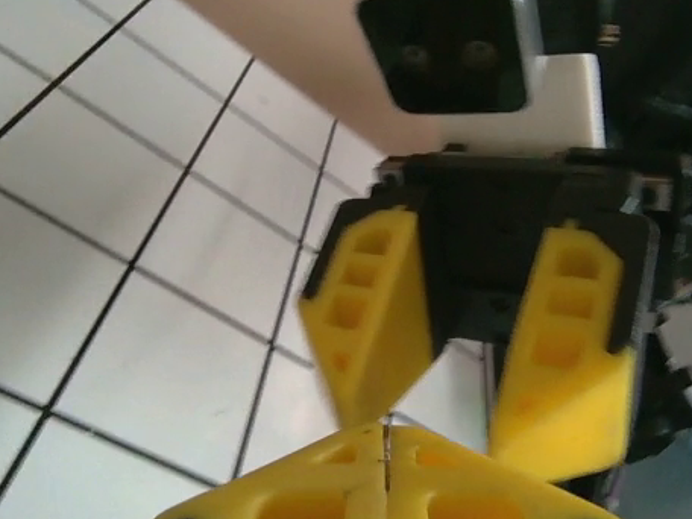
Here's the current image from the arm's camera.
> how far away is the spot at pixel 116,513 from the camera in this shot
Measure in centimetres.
28.1 centimetres.
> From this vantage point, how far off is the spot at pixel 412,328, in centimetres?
17.5 centimetres.
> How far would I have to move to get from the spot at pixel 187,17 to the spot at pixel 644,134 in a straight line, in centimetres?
44.0 centimetres.
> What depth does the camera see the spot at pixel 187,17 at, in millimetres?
539 millimetres.
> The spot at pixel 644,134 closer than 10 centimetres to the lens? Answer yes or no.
No.
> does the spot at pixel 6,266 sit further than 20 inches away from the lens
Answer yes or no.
No.
